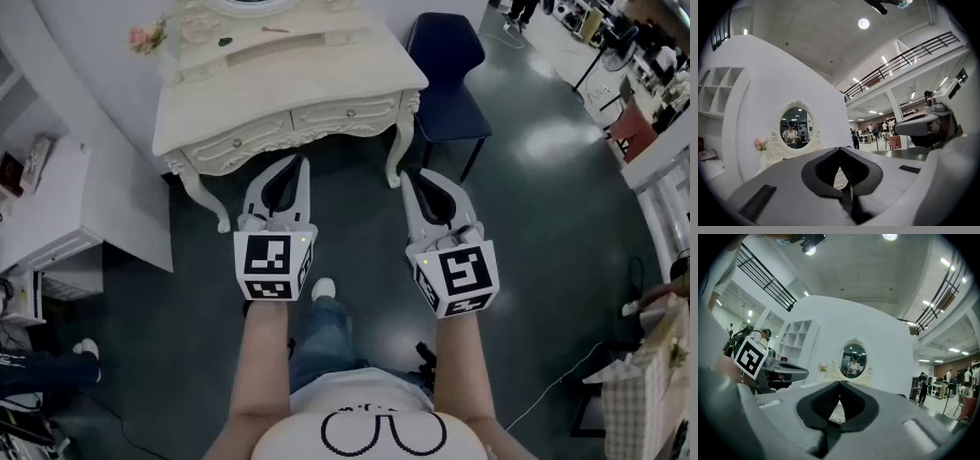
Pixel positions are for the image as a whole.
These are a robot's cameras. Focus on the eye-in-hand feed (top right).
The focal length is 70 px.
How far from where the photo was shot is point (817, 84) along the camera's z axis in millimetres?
1202

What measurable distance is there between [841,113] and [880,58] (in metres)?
5.10

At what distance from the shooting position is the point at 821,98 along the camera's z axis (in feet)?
3.82

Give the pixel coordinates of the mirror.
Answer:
[797,128]

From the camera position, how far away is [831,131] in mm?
1103

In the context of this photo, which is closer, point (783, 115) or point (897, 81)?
point (783, 115)

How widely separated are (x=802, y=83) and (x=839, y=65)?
4.08m

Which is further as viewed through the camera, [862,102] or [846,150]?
[862,102]

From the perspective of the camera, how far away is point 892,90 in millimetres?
2450

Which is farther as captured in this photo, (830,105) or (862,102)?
(862,102)

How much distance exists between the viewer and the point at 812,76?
116.8 cm

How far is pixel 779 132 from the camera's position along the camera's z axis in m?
0.59

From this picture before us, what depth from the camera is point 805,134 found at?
81.2cm

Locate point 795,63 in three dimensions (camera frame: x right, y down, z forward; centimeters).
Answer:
(-84.6, -94.6, 95.8)

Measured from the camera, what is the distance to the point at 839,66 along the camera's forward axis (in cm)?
397.4

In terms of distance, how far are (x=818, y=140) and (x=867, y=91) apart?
3.18 m

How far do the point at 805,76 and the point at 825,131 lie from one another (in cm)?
105.1

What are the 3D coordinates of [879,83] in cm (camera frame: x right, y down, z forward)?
(188.4, -140.2, 267.9)
